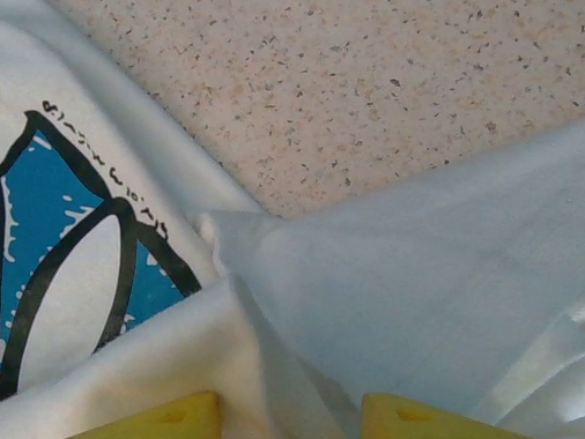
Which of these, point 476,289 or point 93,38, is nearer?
point 476,289

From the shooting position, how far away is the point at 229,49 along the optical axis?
198mm

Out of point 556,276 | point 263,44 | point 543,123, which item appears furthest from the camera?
point 263,44

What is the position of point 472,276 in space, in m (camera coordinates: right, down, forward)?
(0.045, 0.014, 0.114)

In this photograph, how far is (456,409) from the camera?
0.325 feet

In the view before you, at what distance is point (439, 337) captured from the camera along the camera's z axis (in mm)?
108

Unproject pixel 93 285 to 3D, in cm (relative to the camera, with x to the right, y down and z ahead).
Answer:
(-7.4, 2.5, 16.5)

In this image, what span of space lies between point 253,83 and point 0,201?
0.379ft

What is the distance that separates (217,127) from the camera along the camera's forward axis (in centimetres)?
19.1

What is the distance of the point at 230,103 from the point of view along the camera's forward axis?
192 millimetres

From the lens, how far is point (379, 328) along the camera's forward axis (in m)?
0.114

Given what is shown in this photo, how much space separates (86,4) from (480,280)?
0.714ft

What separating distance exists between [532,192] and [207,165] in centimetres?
11.8

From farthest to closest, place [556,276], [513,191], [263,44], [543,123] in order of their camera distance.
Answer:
1. [263,44]
2. [543,123]
3. [513,191]
4. [556,276]

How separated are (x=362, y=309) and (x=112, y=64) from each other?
0.536 ft

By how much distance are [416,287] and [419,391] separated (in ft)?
0.087

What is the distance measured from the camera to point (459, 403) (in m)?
0.099

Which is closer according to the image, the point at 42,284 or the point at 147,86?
the point at 42,284

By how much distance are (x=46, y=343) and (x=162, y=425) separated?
4.56 inches

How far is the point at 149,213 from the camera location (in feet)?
0.533

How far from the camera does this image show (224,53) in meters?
0.198

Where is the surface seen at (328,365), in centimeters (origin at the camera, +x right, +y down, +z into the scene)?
(0.9, 3.7, 11.2)
